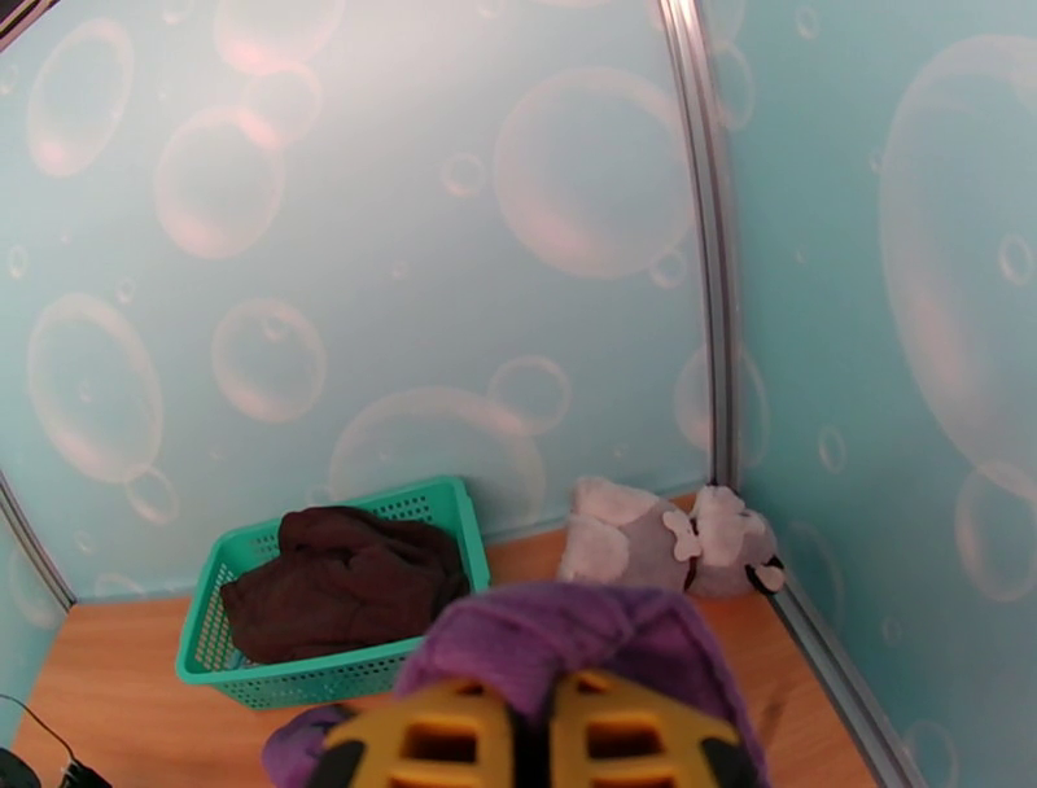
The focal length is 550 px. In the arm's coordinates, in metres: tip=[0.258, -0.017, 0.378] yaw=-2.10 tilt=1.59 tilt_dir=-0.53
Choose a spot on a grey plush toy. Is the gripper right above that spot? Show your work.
Grey plush toy: pixel (628, 537)
Where the gripper would land: (544, 679)
Gap right in the picture ≈ 0.049 m
Gap up in the picture ≈ 0.340 m
Picture right, in the arm's axes = (cos(yaw), sin(yaw)) = (cos(-2.10), sin(-2.10)) = (-0.505, -0.863)
Picture up, in the arm's axes = (-sin(yaw), cos(yaw)) = (0.863, -0.505)
Move = gap right × picture right + gap up × picture up = 0.049 × (-0.505, -0.863) + 0.340 × (0.863, -0.505) = (0.269, -0.214) m
Goal = tip + move = (0.258, -0.017) + (0.269, -0.214) = (0.527, -0.231) m
Distance to move = √(0.269² + (-0.214)²) = 0.344 m
Lined up (within 0.02 m)? 0.344 ≥ 0.02, so no
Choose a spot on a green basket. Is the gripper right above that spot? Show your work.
Green basket: pixel (350, 669)
Where the gripper would land: (544, 679)
Gap right in the picture ≈ -0.222 m
Gap up in the picture ≈ 0.235 m
Picture right, in the arm's axes = (cos(yaw), sin(yaw)) = (cos(-2.10), sin(-2.10)) = (-0.505, -0.863)
Picture up, in the arm's axes = (-sin(yaw), cos(yaw)) = (0.863, -0.505)
Move = gap right × picture right + gap up × picture up = -0.222 × (-0.505, -0.863) + 0.235 × (0.863, -0.505) = (0.315, 0.073) m
Goal = tip + move = (0.258, -0.017) + (0.315, 0.073) = (0.573, 0.056) m
Distance to move = √(0.315² + 0.073²) = 0.323 m
Lined up (within 0.02 m)? 0.323 ≥ 0.02, so no
